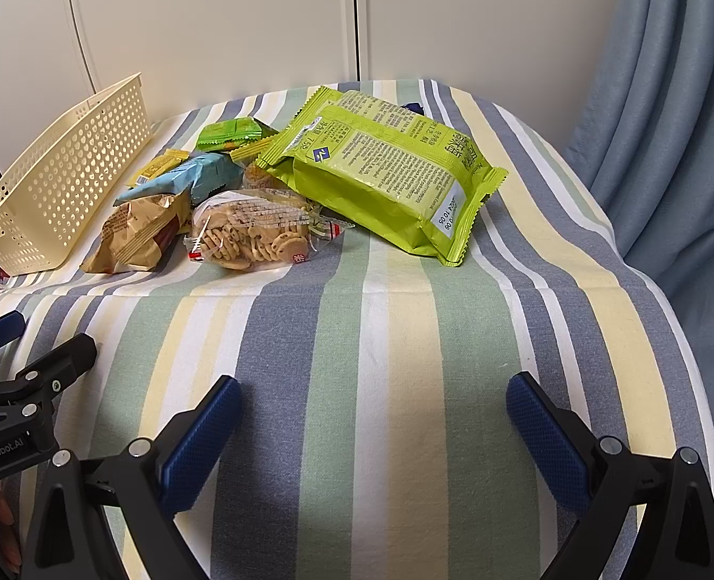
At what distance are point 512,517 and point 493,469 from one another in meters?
0.020

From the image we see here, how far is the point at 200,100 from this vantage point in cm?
39.9

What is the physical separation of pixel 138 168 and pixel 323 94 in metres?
0.272

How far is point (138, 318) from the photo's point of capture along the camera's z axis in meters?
0.141

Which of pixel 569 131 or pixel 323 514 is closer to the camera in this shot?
pixel 323 514

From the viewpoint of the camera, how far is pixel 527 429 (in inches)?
3.42

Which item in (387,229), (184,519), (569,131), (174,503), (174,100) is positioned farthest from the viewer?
(569,131)

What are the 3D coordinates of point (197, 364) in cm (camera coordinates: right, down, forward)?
(-6.7, 3.1, 12.4)

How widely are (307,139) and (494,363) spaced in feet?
0.523

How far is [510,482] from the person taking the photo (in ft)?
0.288

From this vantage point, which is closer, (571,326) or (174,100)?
(571,326)

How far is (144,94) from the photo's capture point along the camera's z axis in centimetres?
36.9

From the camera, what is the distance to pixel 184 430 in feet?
0.249

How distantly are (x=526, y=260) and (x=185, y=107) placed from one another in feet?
1.680

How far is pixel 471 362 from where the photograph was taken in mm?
116

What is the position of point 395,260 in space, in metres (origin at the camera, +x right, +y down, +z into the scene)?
(0.023, -0.018, 0.196)

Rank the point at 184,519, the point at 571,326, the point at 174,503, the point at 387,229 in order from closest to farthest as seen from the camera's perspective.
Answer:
the point at 174,503, the point at 184,519, the point at 571,326, the point at 387,229

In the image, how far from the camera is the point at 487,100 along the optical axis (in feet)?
1.352

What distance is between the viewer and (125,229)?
198mm

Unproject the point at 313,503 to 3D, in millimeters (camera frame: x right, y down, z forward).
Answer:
(-15, 70, 90)

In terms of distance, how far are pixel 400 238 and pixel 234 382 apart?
0.428ft

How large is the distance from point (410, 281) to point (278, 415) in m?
0.084

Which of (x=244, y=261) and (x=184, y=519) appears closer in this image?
(x=184, y=519)
